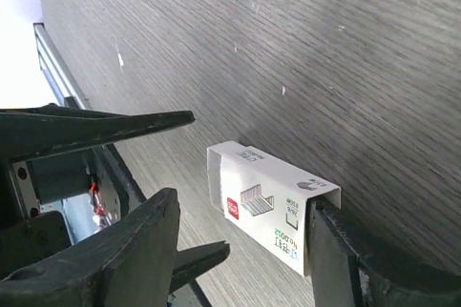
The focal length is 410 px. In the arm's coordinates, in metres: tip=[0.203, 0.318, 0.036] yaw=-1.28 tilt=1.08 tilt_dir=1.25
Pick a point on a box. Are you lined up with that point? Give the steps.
Box: pixel (262, 190)
Spot straight below the gripper: (261, 193)
Offset right in the picture ≈ 0.001 m
Offset up in the picture ≈ 0.002 m
Picture right, in the arm's axes = (cos(yaw), sin(yaw)) = (cos(-1.28), sin(-1.28)) = (0.287, -0.958)
Picture up, in the arm's axes = (-sin(yaw), cos(yaw)) = (0.958, 0.287)
Move = offset right × picture right + offset up × picture up = 0.001 × (0.287, -0.958) + 0.002 × (0.958, 0.287) = (0.002, 0.000) m
Goal = tip + move = (0.203, 0.318) + (0.002, 0.000) = (0.205, 0.318) m
Length of the move = √(0.002² + 0.000²) = 0.002 m
Lined up (within 0.02 m)? 0.002 < 0.02, so yes
